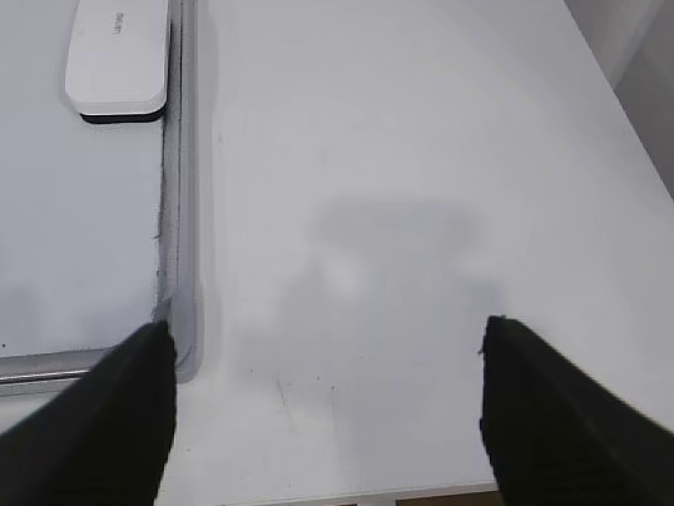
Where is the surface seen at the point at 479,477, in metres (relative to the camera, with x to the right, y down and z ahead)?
(0.069, 0.109, 0.306)

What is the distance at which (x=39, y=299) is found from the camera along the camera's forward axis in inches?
13.07

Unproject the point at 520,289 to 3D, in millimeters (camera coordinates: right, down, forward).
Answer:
(109, 22, 367)

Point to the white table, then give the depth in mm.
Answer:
(431, 142), 428 mm

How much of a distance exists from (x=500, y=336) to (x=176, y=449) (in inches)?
9.20

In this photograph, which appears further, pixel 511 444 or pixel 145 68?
pixel 145 68

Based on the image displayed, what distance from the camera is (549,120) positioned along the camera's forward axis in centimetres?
44.9

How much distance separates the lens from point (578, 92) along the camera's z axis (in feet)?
1.538

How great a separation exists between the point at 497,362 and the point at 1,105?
411mm

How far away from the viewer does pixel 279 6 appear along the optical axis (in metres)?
0.500

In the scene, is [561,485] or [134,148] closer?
[561,485]

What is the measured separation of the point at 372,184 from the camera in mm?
403

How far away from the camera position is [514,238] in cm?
38.7

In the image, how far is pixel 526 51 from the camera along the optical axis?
19.36 inches

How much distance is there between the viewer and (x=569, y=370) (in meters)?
0.098

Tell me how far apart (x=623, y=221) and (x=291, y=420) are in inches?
9.81

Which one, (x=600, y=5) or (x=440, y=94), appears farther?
(x=600, y=5)

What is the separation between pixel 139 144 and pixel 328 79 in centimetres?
14.8
